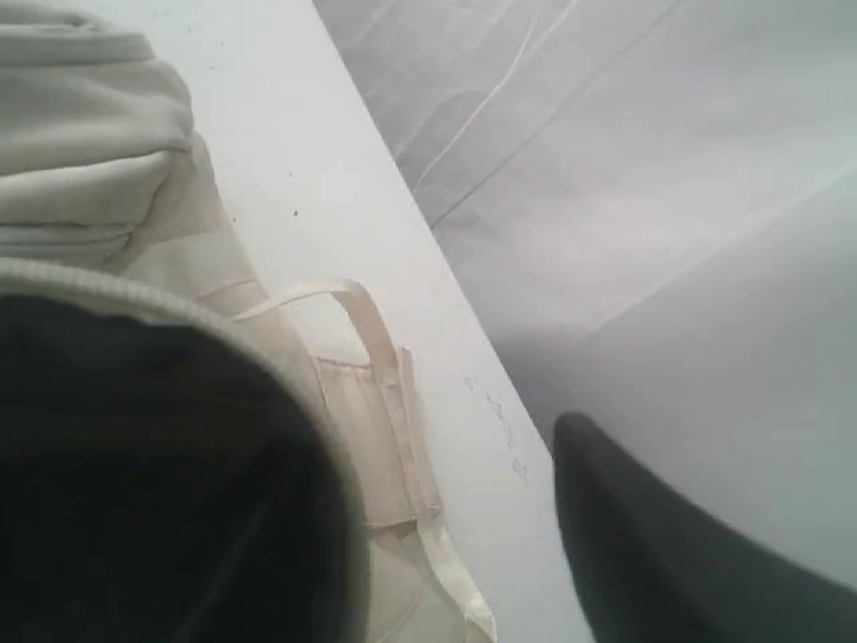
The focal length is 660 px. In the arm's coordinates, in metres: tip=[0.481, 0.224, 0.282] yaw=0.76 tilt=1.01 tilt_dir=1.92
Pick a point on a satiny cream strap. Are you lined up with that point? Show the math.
Satiny cream strap: at (387, 375)
Spot straight below the gripper: (111, 603)
Gap right in the picture ≈ 0.137 m
Gap up in the picture ≈ 0.146 m
Picture right, in the arm's axes = (cos(yaw), sin(yaw)) = (cos(0.76), sin(0.76)) = (0.725, 0.689)
Picture up, in the arm's axes = (-sin(yaw), cos(yaw)) = (-0.689, 0.725)
Move = gap right × picture right + gap up × picture up = 0.137 × (0.725, 0.689) + 0.146 × (-0.689, 0.725) = (-0.001, 0.200) m
Target = tip + move = (0.481, 0.224) + (-0.001, 0.200) = (0.480, 0.424) m
Distance to move = √((-0.001)² + 0.200²) = 0.200 m
Lined up (within 0.02 m)? 0.200 ≥ 0.02, so no
